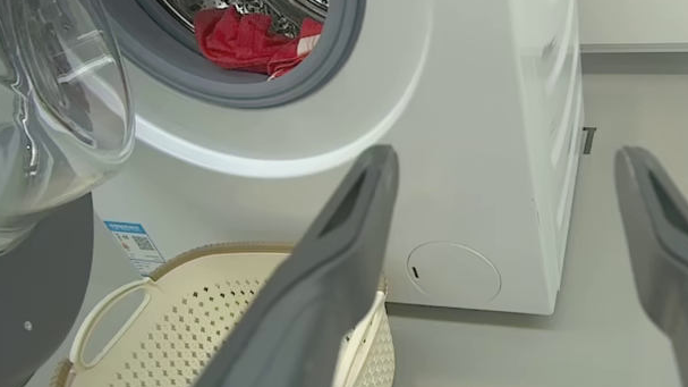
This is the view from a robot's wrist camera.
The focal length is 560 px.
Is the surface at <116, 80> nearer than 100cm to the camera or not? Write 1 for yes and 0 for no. 1
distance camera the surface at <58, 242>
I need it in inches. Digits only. 19.5
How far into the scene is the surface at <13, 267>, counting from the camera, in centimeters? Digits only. 44.1
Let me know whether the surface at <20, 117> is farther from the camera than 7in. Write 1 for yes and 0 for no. 1
